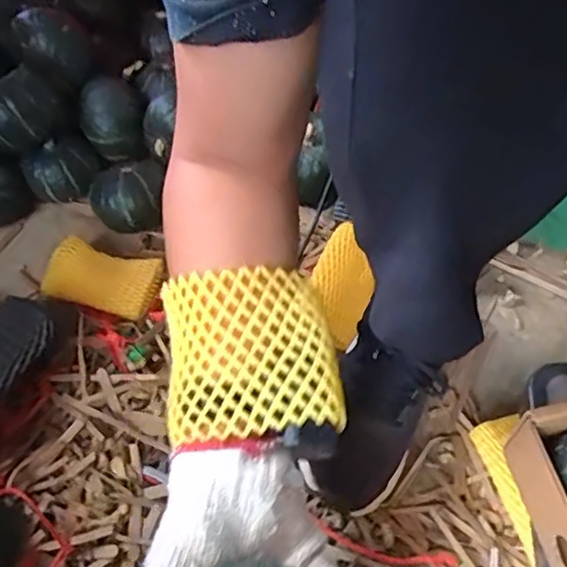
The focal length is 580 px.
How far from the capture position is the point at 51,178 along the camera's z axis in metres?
0.667

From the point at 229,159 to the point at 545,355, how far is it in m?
0.374

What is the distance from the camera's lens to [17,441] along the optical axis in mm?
517

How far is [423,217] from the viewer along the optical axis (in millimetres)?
246

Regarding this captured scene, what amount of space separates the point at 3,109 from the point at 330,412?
1.615 feet

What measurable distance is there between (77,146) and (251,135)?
1.252 feet

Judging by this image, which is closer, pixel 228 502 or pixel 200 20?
pixel 200 20

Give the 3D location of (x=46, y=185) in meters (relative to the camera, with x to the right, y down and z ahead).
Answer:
(-0.260, -0.105, 0.667)

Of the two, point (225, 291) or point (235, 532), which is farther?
point (225, 291)

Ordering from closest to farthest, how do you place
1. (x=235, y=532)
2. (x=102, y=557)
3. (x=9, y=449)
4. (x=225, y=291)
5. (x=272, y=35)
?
1. (x=272, y=35)
2. (x=235, y=532)
3. (x=225, y=291)
4. (x=102, y=557)
5. (x=9, y=449)

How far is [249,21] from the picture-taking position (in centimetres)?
26.0

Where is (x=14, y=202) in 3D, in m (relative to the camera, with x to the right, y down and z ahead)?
(-0.292, -0.085, 0.660)

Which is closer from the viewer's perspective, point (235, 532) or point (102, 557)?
point (235, 532)

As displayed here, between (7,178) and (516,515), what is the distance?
594 mm

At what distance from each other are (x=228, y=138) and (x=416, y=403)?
10.11 inches

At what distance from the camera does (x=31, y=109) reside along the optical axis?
628 millimetres

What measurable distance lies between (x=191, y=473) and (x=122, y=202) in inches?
14.12

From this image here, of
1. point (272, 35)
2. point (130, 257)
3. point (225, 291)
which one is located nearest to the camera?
point (272, 35)

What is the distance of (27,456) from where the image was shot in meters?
0.498

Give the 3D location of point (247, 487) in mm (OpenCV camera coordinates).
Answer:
(-21, 120, 329)

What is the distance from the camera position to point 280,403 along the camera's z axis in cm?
33.4

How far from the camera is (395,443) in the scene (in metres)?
0.475

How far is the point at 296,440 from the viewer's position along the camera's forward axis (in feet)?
1.065
